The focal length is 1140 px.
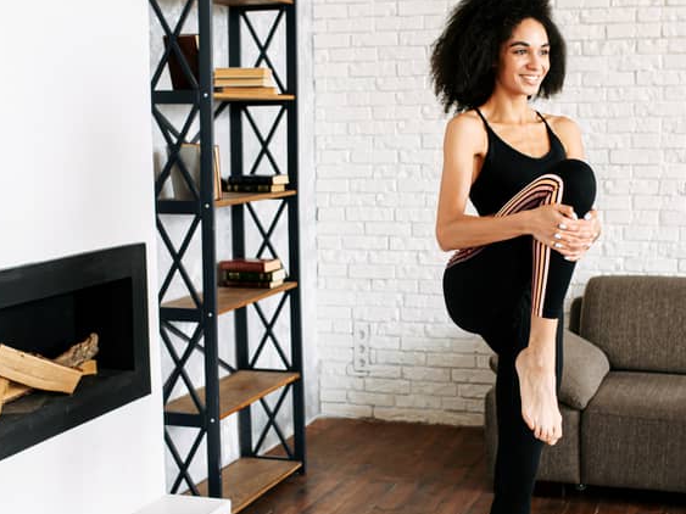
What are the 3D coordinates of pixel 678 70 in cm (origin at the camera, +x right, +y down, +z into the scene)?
(144, -81, 486)

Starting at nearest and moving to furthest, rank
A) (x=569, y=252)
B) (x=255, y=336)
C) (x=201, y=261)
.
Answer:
(x=569, y=252)
(x=201, y=261)
(x=255, y=336)

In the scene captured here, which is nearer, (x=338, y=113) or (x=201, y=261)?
(x=201, y=261)

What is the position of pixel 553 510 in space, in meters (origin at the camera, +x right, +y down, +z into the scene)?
(0.77, 0.92, 4.09)

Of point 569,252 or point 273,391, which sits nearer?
point 569,252

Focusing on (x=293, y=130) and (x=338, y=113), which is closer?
(x=293, y=130)

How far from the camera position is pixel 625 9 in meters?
4.91

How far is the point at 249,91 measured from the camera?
408 centimetres

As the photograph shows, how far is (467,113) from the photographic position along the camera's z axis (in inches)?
107

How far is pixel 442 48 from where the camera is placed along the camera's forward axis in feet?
9.18

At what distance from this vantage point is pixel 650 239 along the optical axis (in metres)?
4.97

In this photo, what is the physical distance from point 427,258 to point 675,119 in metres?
1.29

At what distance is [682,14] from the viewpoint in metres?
4.83

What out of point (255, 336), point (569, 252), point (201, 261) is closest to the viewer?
point (569, 252)

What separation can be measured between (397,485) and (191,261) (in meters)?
1.19

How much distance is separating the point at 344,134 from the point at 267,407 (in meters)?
1.46

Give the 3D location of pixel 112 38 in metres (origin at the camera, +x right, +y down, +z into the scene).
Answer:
(-0.66, -0.63, 3.32)

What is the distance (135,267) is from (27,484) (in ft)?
2.49

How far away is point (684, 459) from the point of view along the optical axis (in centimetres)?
404

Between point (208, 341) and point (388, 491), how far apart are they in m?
1.07

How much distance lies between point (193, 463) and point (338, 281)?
1.50 m

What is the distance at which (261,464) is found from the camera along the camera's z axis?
453cm

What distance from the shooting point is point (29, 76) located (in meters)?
2.96
